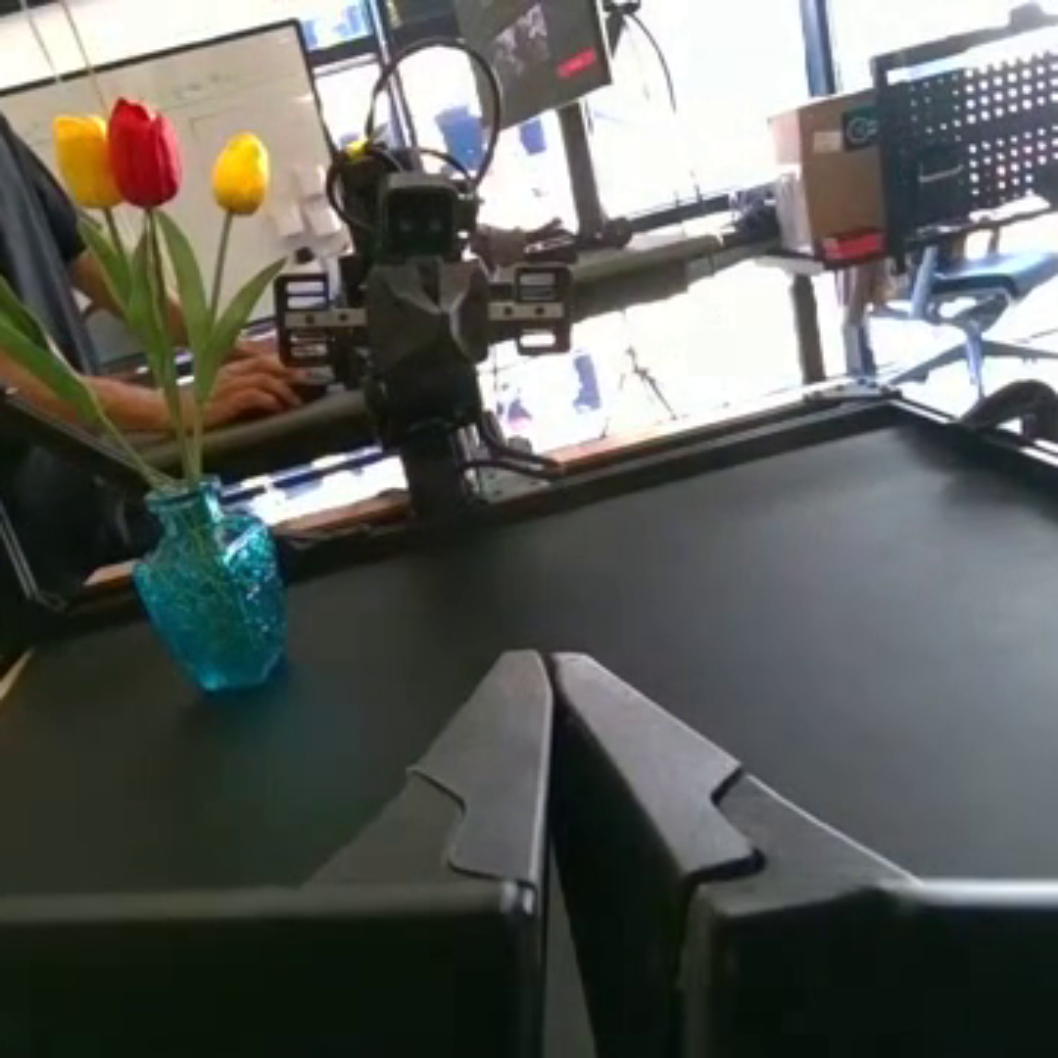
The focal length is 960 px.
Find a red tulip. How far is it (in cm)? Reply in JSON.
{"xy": [142, 136], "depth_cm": 45.0}
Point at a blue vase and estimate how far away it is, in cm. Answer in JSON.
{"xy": [207, 577], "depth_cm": 56.8}
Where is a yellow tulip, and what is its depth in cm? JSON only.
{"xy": [239, 174], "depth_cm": 57.3}
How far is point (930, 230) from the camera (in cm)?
227.8
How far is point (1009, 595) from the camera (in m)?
0.48
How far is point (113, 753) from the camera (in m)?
0.56
